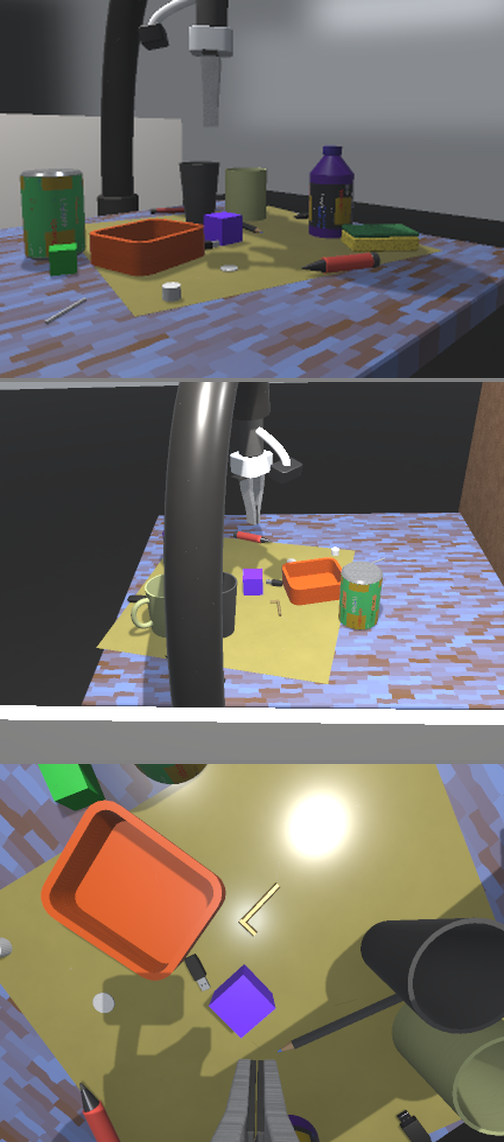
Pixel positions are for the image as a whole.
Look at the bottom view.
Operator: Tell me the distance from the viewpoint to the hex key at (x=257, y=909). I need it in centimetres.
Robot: 27.0 cm.
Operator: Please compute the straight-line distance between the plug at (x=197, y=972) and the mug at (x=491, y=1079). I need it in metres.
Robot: 0.271 m.
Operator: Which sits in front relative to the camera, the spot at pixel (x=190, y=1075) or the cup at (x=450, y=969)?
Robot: The cup at (x=450, y=969).
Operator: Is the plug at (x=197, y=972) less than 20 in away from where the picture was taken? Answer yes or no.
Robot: Yes.
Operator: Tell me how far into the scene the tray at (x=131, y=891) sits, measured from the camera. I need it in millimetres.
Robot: 269 mm.
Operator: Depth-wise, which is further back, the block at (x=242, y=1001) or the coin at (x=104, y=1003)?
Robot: The coin.
